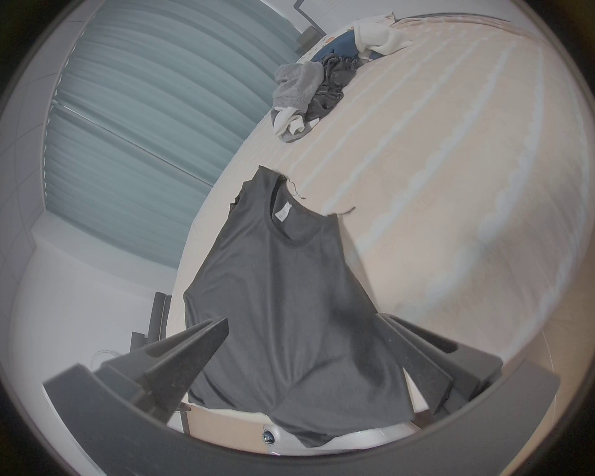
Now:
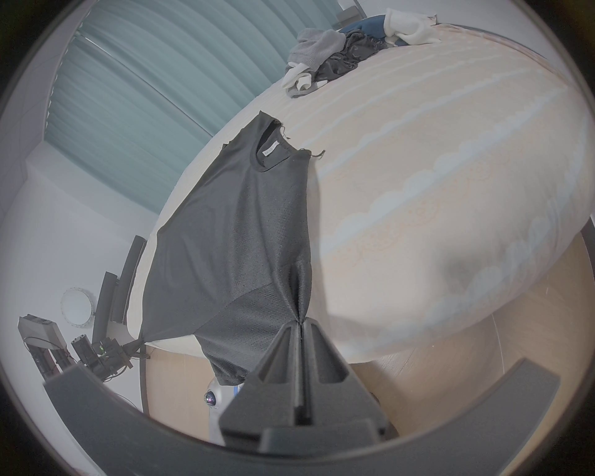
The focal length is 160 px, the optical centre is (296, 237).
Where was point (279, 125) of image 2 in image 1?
[285, 180]
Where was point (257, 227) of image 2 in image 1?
[309, 315]
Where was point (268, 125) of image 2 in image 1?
[275, 183]
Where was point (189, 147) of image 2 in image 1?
[191, 199]
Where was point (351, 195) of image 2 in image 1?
[401, 276]
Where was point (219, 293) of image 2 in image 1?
[283, 377]
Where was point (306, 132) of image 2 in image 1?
[322, 190]
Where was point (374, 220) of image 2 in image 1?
[429, 302]
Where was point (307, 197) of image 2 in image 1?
[354, 279]
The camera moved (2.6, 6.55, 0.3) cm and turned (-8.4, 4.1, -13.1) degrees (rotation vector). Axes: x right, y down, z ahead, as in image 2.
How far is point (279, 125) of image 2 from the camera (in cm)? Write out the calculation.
Match in image 1: (285, 180)
Lens distortion: too large to triangulate
Estimated depth ~ 27.8 cm
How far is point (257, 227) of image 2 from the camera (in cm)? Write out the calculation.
Match in image 1: (309, 315)
Lens distortion: small
Without the rotation = (309, 315) rotated by (8.4, -4.1, 13.1) degrees = (283, 288)
Parallax in y = 288 - 227 = 61 px
Pixels from centre = 288 - 237 = 51 px
Depth = (focal length * move down - pixels from centre * move ahead) / parallax = (160 * 6.55 - 51 * 0.3) / 61 = (1048 - 15.3) / 61 = 1032.7 / 61 = 16.9 cm
